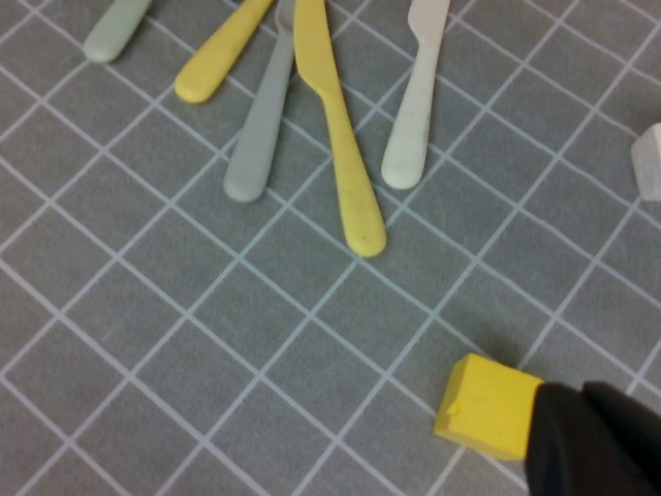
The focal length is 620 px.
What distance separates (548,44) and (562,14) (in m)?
0.024

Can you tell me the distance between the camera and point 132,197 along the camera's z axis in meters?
0.330

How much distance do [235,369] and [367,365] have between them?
6.4 cm

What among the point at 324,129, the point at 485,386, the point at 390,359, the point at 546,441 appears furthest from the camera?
the point at 324,129

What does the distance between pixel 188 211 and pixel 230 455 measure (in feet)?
0.412

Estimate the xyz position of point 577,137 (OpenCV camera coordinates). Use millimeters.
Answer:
(141, -70, 357)

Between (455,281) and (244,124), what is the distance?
14.3 cm

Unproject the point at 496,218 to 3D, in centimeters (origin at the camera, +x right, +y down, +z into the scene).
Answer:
(9.0, -2.4, 33.9)

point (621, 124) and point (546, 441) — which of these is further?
point (621, 124)

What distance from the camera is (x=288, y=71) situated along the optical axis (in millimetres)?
351

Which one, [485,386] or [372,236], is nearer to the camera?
[485,386]

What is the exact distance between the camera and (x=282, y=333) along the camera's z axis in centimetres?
31.3

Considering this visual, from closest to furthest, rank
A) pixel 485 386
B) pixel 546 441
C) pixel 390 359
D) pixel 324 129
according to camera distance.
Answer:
pixel 546 441
pixel 485 386
pixel 390 359
pixel 324 129

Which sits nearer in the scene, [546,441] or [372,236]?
[546,441]

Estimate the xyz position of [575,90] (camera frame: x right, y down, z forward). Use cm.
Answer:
(14.3, -10.0, 36.6)

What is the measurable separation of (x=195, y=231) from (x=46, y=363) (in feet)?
0.311

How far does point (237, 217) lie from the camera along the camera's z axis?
33.0 cm

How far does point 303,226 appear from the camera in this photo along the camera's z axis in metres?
0.330

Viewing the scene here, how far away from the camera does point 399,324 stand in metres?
0.317

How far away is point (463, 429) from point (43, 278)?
0.214 metres

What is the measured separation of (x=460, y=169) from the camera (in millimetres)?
346

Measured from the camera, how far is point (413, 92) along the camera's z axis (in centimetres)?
35.3

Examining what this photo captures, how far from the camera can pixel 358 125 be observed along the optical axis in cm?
35.1
